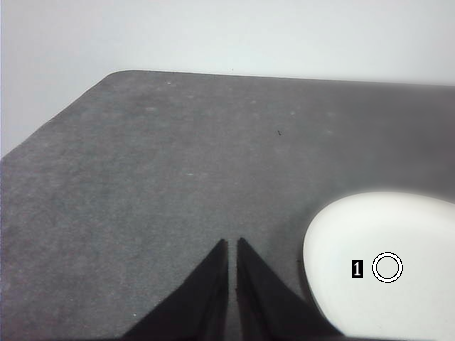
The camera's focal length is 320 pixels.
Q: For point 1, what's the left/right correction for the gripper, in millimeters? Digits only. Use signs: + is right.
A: +128
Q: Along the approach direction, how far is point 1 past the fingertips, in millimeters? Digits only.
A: 121
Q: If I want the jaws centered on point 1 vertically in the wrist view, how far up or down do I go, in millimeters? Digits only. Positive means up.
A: -100
